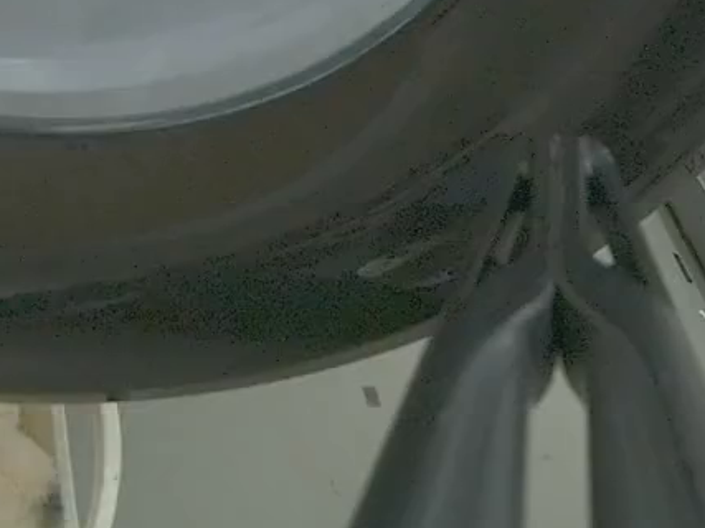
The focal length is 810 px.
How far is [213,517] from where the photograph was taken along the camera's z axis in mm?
703

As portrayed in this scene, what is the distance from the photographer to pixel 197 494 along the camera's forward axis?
0.707 meters

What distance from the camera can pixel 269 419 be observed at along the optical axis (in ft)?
2.552

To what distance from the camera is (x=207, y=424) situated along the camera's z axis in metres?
0.740

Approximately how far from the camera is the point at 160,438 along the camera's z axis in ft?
2.336
